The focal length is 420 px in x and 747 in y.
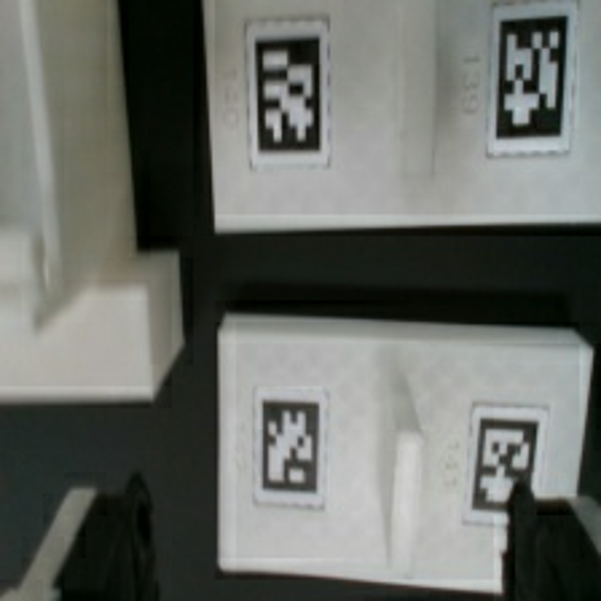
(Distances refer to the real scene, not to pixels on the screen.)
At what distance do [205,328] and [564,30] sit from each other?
0.129m

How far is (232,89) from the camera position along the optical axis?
0.434 feet

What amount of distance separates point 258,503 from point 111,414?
6.1cm

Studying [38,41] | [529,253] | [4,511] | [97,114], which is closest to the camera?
[38,41]

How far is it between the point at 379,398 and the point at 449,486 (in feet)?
0.102

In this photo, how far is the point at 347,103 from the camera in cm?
13.2

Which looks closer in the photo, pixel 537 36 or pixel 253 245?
pixel 537 36

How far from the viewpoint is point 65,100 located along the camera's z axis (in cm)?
11.1

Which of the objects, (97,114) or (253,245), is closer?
(97,114)

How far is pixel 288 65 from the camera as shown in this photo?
131mm

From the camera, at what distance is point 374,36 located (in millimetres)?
129

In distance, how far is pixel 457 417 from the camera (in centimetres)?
14.5

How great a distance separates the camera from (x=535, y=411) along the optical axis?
0.469 ft

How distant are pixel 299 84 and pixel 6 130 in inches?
4.03

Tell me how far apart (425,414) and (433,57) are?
67 mm

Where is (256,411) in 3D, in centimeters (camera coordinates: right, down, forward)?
(-1.7, 2.3, 14.7)

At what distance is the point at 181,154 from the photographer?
0.484ft

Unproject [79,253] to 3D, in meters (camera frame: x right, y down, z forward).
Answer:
(-0.062, -0.006, 0.116)

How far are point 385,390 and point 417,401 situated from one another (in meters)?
0.011

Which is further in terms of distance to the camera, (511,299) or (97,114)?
(511,299)

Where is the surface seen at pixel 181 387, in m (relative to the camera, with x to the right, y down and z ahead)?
(-0.047, 0.020, 0.160)

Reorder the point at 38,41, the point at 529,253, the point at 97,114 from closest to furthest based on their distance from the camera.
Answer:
the point at 38,41 < the point at 97,114 < the point at 529,253

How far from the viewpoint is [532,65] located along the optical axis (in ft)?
0.421
